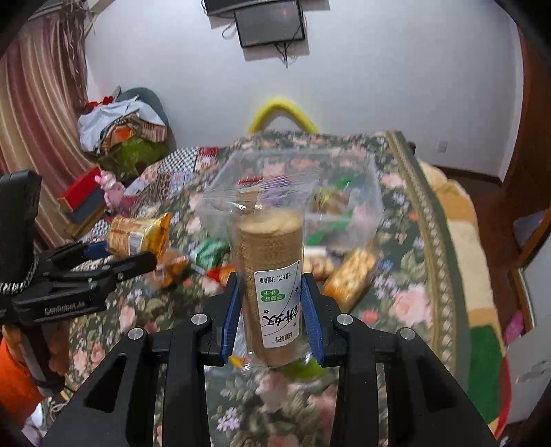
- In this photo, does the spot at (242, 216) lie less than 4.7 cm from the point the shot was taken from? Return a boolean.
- False
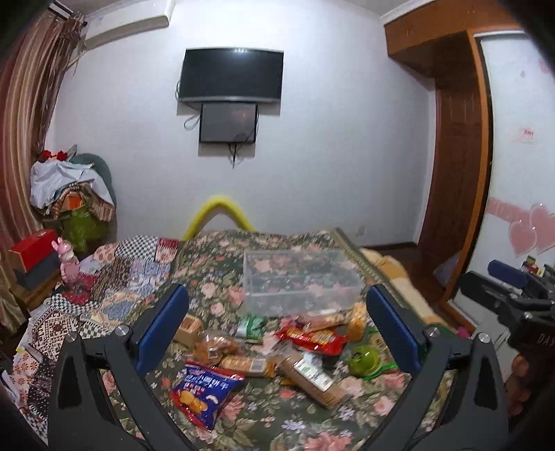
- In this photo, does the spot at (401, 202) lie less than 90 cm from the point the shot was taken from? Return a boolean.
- False
